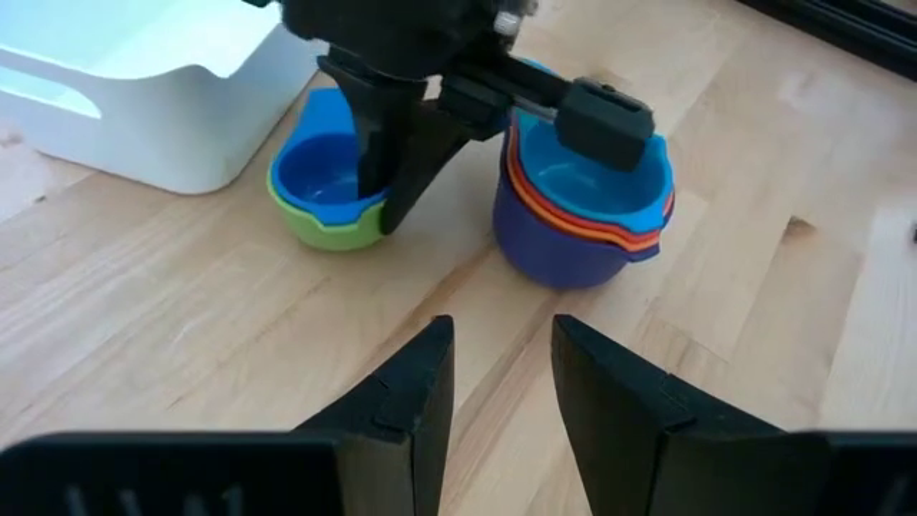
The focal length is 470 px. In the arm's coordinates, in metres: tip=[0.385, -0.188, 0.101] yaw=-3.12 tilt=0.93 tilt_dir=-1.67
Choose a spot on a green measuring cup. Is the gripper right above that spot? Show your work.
Green measuring cup: pixel (323, 227)
Spot straight below the gripper: (445, 442)
Error right in the image ≈ -0.062 m
Error up in the image ≈ 0.083 m
Image right, in the arm's axes = (cos(yaw), sin(yaw)) = (cos(-3.12), sin(-3.12)) = (-1.000, -0.022)
Image up, in the arm's axes = (-sin(yaw), cos(yaw)) = (0.022, -1.000)
Move = error right × image right + error up × image up = -0.062 × (-1.000, -0.022) + 0.083 × (0.022, -1.000) = (0.064, -0.082) m
Target = tip + move = (0.385, -0.188) + (0.064, -0.082) = (0.449, -0.270) m
Distance to move = √(0.064² + (-0.082)²) = 0.104 m
Lined up (within 0.02 m)? 0.104 ≥ 0.02, so no
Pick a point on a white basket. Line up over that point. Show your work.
White basket: pixel (131, 86)
Spot straight below the gripper: (445, 442)
Error right in the image ≈ -0.141 m
Error up in the image ≈ 0.116 m
Image right, in the arm's axes = (cos(yaw), sin(yaw)) = (cos(-3.12), sin(-3.12)) = (-1.000, -0.022)
Image up, in the arm's axes = (-sin(yaw), cos(yaw)) = (0.022, -1.000)
Move = error right × image right + error up × image up = -0.141 × (-1.000, -0.022) + 0.116 × (0.022, -1.000) = (0.144, -0.113) m
Target = tip + move = (0.385, -0.188) + (0.144, -0.113) = (0.529, -0.301) m
Distance to move = √(0.144² + (-0.113)²) = 0.183 m
Lined up to begin with (within 0.02 m)? 0.183 ≥ 0.02, so no
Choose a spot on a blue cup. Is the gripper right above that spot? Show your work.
Blue cup: pixel (318, 171)
Spot straight below the gripper: (445, 442)
Error right in the image ≈ -0.074 m
Error up in the image ≈ 0.134 m
Image right, in the arm's axes = (cos(yaw), sin(yaw)) = (cos(-3.12), sin(-3.12)) = (-1.000, -0.022)
Image up, in the arm's axes = (-sin(yaw), cos(yaw)) = (0.022, -1.000)
Move = error right × image right + error up × image up = -0.074 × (-1.000, -0.022) + 0.134 × (0.022, -1.000) = (0.077, -0.132) m
Target = tip + move = (0.385, -0.188) + (0.077, -0.132) = (0.462, -0.320) m
Distance to move = √(0.077² + (-0.132)²) = 0.153 m
Lined up (within 0.02 m)? 0.153 ≥ 0.02, so no
